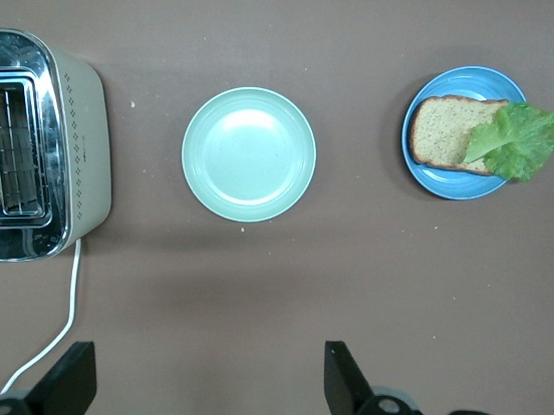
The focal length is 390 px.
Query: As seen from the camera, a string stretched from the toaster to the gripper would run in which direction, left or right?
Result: Right
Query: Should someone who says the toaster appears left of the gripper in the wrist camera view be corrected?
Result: No
